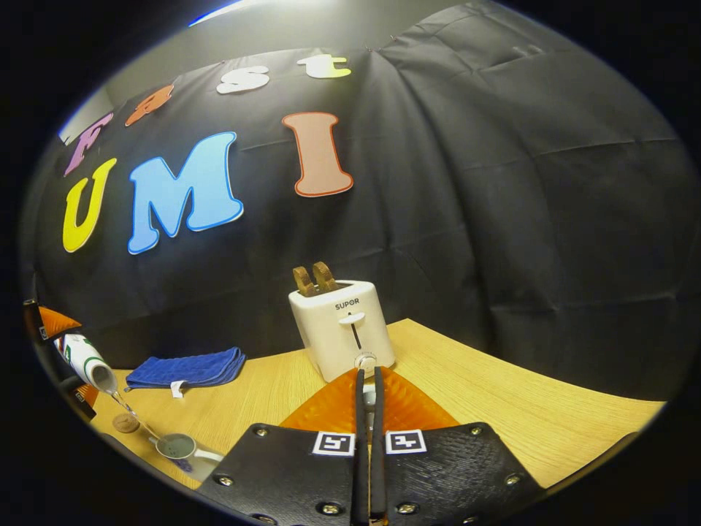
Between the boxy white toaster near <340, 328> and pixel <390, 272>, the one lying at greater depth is pixel <390, 272>.
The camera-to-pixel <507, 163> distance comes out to 14.4 inches.
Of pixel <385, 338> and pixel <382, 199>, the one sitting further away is pixel <382, 199>.
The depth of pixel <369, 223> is 23.4 inches.
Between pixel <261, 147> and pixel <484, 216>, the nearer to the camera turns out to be pixel <484, 216>.
